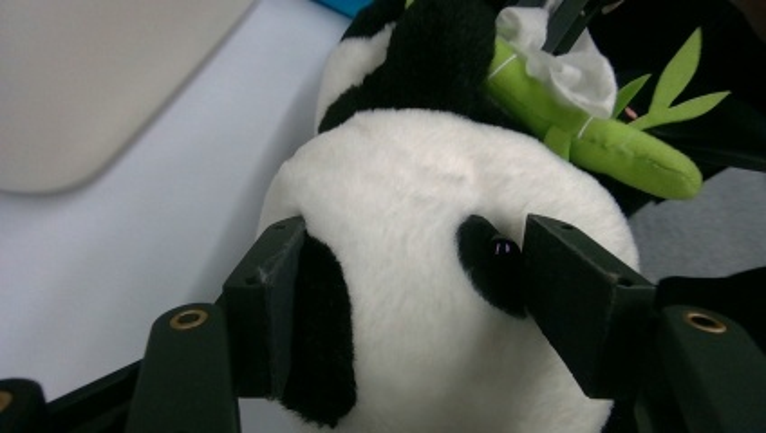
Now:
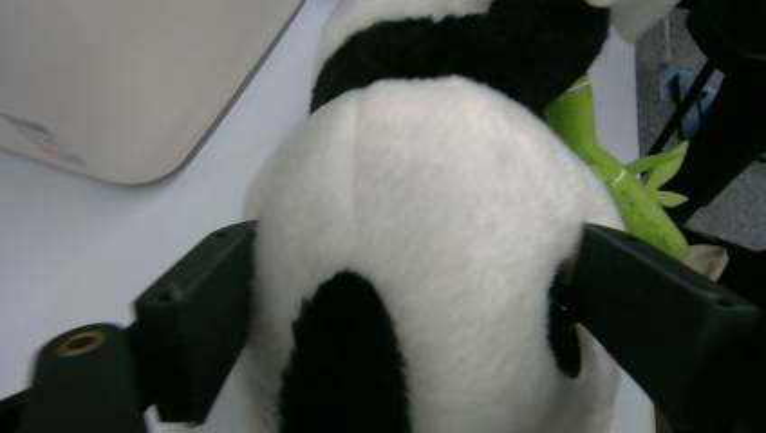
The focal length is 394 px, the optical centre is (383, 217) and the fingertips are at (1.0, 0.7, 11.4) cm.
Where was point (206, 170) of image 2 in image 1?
[136, 179]
